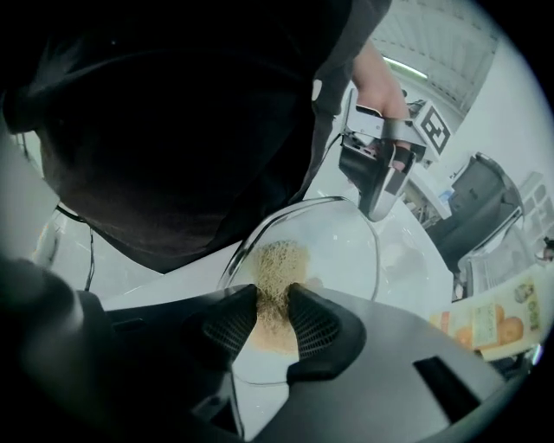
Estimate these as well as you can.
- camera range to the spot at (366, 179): 17.1 centimeters.
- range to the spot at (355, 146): 17.1 centimeters.
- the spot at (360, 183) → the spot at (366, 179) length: 1.2 centimeters.
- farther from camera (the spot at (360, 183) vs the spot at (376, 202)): The spot at (360, 183).
